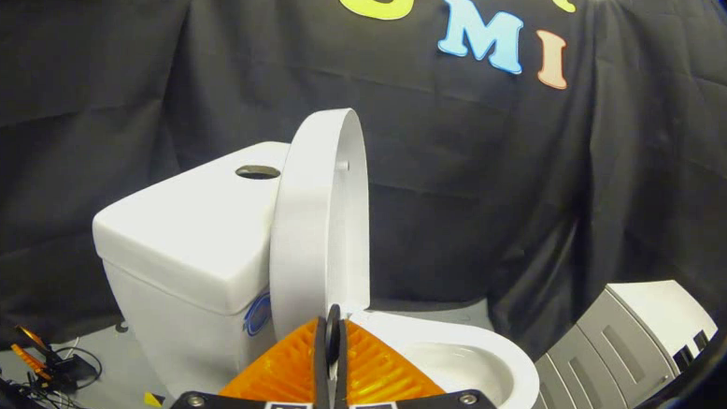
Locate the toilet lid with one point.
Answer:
(320, 221)

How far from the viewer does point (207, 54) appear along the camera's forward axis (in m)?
0.785

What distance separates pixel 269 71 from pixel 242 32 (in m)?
0.198

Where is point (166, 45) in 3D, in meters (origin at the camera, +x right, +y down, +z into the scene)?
(-0.620, -0.585, 0.702)

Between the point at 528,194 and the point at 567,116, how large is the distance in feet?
1.417

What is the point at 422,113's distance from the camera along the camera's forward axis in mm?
984

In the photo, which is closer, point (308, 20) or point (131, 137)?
point (131, 137)

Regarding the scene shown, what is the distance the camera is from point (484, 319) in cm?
125.5

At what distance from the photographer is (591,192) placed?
96.2cm

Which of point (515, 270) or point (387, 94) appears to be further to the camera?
point (515, 270)

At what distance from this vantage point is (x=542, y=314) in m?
1.086

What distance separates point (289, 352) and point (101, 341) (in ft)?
2.988

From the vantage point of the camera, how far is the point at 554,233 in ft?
3.714

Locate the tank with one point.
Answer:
(190,240)

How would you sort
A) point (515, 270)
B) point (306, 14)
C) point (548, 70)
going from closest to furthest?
point (306, 14)
point (548, 70)
point (515, 270)

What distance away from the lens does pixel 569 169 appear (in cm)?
107.3

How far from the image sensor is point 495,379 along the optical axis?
18.55 inches

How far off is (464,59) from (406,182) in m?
0.562

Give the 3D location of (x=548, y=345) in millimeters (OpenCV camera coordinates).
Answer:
(812, 700, 1011)
